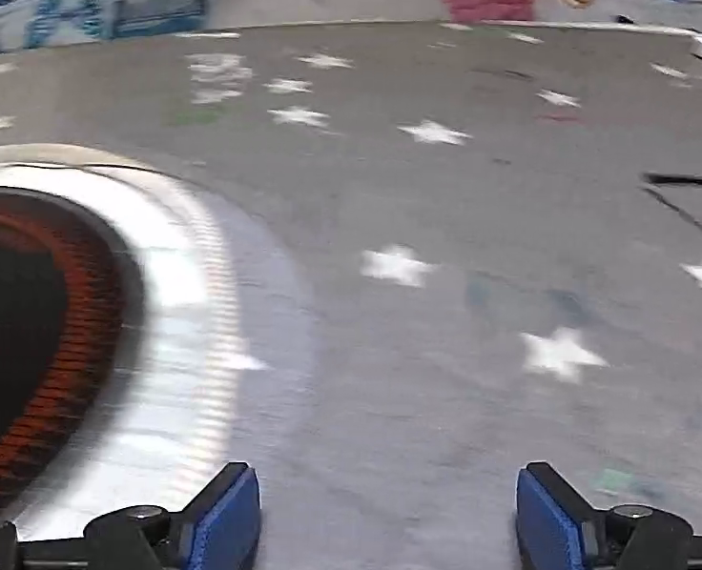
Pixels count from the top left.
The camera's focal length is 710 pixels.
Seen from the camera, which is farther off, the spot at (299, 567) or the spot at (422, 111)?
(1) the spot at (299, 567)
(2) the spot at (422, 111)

2

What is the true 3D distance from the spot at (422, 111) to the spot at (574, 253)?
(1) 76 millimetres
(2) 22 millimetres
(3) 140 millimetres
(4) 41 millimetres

3

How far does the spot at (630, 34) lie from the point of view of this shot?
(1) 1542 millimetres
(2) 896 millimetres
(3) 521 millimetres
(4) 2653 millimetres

3

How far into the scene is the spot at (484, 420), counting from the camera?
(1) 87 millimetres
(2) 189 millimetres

2

